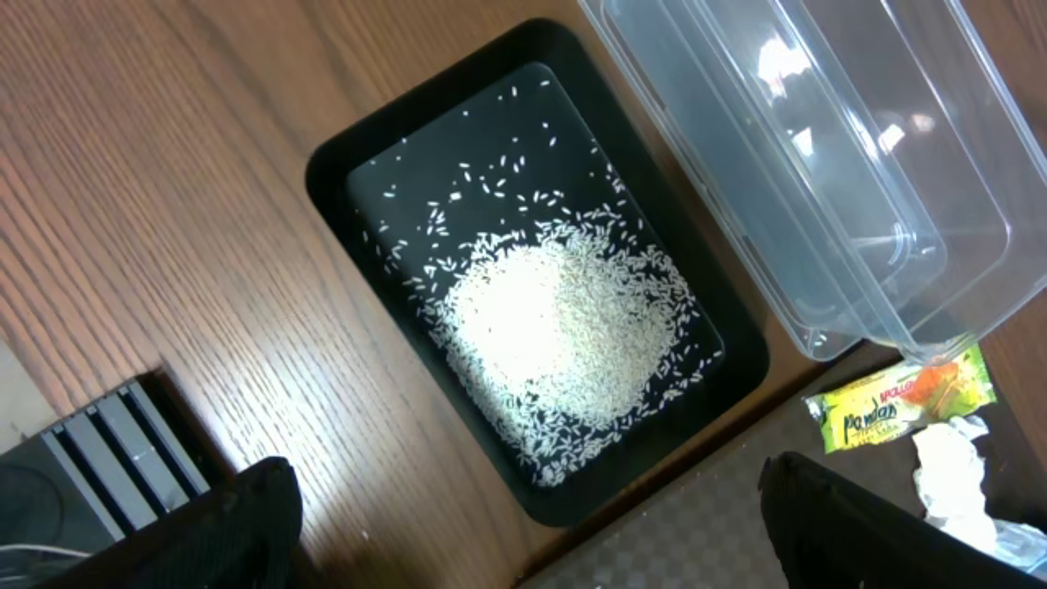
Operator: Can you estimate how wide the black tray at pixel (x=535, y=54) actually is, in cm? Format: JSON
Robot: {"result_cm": 19.9}
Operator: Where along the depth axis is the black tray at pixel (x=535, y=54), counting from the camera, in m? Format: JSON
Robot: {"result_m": 0.350}
